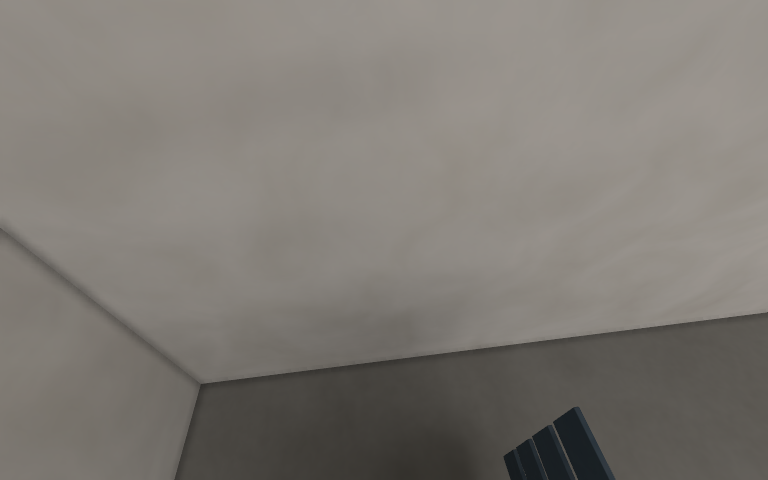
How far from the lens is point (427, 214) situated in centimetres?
92.5

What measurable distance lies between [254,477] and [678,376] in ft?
6.901

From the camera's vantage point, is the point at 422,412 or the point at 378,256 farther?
the point at 422,412

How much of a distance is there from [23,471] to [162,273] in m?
0.558

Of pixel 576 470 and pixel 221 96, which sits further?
pixel 576 470

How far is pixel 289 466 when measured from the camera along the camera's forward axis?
4.444 ft

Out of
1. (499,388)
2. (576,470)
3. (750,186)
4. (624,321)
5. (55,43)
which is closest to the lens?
(55,43)

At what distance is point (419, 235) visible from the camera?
987 millimetres

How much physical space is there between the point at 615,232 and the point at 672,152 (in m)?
0.318

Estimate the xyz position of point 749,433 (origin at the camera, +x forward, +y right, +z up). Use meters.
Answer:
(1.404, 1.660, -0.879)

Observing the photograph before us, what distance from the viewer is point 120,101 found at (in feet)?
1.995

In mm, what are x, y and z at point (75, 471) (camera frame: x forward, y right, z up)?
(911, -909, -682)

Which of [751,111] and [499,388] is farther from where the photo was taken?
[499,388]

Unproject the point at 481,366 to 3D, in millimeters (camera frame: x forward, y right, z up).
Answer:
(1635, 516, -669)

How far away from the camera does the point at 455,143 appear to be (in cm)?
76.3

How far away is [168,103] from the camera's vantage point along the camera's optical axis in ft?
2.037

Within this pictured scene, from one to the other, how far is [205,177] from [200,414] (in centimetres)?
133.5

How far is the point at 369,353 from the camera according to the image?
1.577 metres

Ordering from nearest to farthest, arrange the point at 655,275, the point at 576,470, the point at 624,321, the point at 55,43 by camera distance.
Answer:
1. the point at 55,43
2. the point at 576,470
3. the point at 655,275
4. the point at 624,321

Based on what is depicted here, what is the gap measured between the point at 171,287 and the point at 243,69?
0.783m

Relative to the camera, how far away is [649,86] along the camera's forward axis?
716 mm

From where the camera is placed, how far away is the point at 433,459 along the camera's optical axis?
4.466 feet

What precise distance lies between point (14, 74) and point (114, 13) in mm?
236
